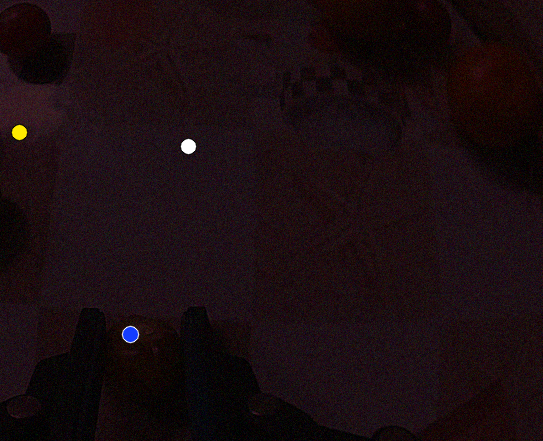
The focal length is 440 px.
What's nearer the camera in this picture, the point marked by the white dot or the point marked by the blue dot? The point marked by the blue dot
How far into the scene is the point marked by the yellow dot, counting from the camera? About 137 millimeters
